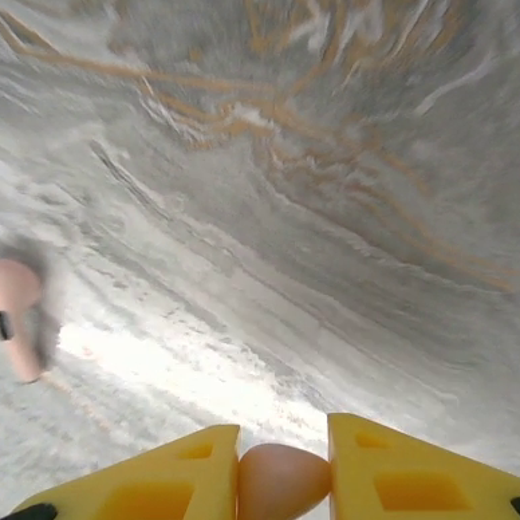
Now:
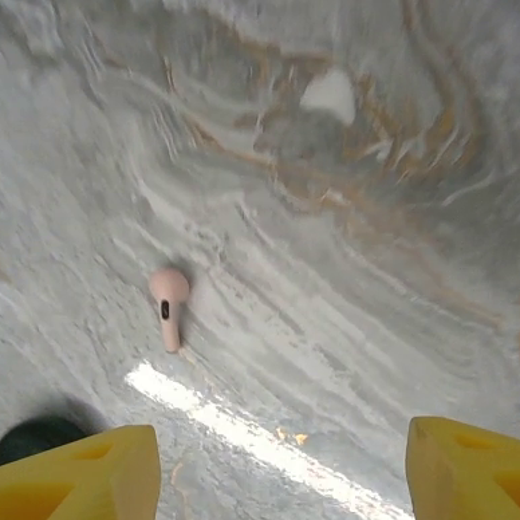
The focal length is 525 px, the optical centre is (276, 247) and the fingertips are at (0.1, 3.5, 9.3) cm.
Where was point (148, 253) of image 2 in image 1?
out of view
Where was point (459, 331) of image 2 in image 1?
[452, 300]
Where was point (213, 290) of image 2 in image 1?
[79, 280]
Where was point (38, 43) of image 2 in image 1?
out of view
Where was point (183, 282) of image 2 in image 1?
[29, 275]
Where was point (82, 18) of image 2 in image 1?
out of view
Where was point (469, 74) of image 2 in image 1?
out of view
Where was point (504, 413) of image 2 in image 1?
out of view
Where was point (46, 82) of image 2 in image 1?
out of view
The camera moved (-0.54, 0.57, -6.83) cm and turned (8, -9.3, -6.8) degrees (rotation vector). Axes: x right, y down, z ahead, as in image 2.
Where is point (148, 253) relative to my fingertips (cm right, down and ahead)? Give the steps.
Same point in image 1: out of view, so can't triangulate
Depth by eye ≈ 21.4 cm
Right of the camera = (x − centre x) × depth ÷ focal length = (148 − 276) × 21.4 ÷ 525 = -5.2 cm
Down from the camera = (y − centre y) × depth ÷ focal length = (253 − 247) × 21.4 ÷ 525 = 0.2 cm
Offset = (right, down, depth) − fingertips = (-5.2, 0.2, 21.4) − (0.1, 3.5, 9.3) = (-5.3, -3.3, 12.1) cm
Between the fingers? no
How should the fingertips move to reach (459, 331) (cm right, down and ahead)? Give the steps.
Same point in image 1: (452, 300)
Lens distortion: small
With the camera's turn undone = (452, 300) rotated by (-8, 9.3, 6.8) degrees = (547, 411)
Disparity in x = 547 − 459 = 88 px
Pixels from centre = 547 − 276 = 271 px
Depth = (focal length × move right − pixels from centre × move ahead) ÷ disparity = (525 × (-0.54) − 271 × (-6.83)) ÷ 88 = (-283.5 − (-1850.93)) ÷ 88 = 1567.43 ÷ 88 = 17.8 cm
Right of the camera = (x − centre x) × depth ÷ focal length = (459 − 276) × 17.8 ÷ 525 = 6.2 cm
Down from the camera = (y − centre y) × depth ÷ focal length = (331 − 247) × 17.8 ÷ 525 = 2.8 cm
Offset = (right, down, depth) − fingertips = (6.2, 2.8, 17.8) − (0.1, 3.5, 9.3) = (6.1, -0.7, 8.5) cm
Between the fingers? no
